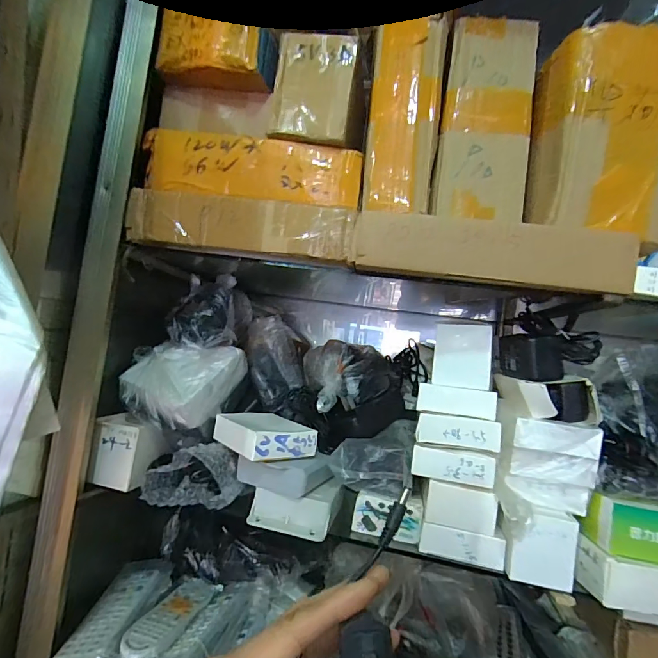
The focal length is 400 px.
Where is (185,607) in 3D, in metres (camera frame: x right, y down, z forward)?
(-0.170, 0.330, 0.470)

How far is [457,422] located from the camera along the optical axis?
395 millimetres

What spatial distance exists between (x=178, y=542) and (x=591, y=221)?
2.166ft

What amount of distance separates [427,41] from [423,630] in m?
0.67

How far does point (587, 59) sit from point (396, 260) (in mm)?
253

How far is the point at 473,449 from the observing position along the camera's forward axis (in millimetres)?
387

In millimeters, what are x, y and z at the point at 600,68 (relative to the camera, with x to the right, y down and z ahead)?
(245, -235, 358)

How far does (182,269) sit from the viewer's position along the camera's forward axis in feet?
1.68

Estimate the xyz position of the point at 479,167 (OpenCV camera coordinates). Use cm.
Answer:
(15.8, -16.9, 41.5)

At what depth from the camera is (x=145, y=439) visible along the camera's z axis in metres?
0.45

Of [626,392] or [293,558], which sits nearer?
[626,392]

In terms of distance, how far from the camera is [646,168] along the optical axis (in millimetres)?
347

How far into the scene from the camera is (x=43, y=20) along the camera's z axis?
0.34 meters

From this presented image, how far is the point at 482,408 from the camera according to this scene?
0.41m

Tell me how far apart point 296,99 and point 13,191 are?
26.5 centimetres

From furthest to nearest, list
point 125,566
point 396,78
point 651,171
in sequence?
point 125,566
point 396,78
point 651,171

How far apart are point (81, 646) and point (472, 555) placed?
393 millimetres

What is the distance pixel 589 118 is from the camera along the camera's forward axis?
0.36 metres

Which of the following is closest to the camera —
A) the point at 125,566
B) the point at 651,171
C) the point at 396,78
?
the point at 651,171

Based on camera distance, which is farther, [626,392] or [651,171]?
[626,392]

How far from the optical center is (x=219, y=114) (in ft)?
1.52

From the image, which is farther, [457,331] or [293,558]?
[293,558]

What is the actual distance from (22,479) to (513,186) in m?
0.58
